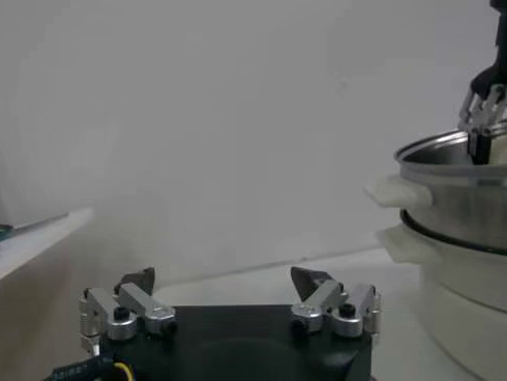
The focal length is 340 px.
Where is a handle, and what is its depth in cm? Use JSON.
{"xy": [394, 192], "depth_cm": 34.0}
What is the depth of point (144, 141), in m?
0.69
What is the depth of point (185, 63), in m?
0.65
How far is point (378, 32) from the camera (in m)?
0.59
